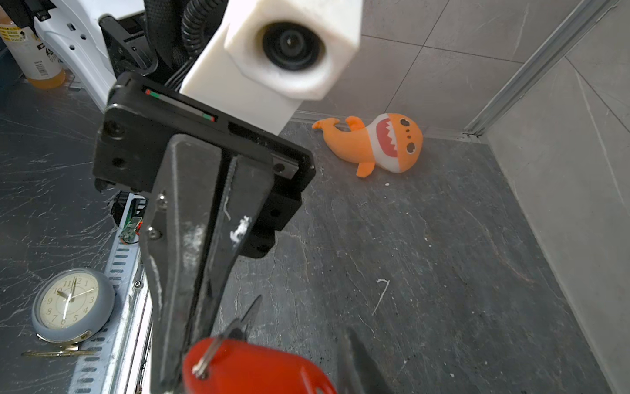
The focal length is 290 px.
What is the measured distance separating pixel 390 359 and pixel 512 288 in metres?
0.300

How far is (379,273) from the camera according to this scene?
0.553 m

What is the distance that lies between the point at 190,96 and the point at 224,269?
0.244 feet

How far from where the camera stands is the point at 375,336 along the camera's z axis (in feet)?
1.633

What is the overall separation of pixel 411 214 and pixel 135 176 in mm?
581

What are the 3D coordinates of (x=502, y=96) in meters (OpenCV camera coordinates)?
(0.483, -0.249, 0.787)

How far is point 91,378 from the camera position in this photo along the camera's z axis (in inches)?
14.62

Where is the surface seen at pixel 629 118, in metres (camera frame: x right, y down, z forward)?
(0.565, -0.136, 0.570)

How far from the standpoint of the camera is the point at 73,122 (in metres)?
0.529

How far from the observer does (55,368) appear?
365 mm

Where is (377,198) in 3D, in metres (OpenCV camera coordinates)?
(0.127, 0.002, 0.633)

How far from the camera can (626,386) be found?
0.565 meters

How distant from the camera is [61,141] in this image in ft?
1.656

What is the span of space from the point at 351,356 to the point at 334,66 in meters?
0.076

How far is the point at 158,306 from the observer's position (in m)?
0.112

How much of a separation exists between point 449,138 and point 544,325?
423mm

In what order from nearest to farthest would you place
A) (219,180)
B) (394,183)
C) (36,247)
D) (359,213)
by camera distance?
(219,180) → (36,247) → (359,213) → (394,183)

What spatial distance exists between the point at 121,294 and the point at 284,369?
450 millimetres

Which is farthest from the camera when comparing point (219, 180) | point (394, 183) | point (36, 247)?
point (394, 183)

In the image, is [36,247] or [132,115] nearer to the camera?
[132,115]

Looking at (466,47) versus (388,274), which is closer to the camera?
(388,274)

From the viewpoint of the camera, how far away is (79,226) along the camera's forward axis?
1.468 ft

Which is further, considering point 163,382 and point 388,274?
point 388,274
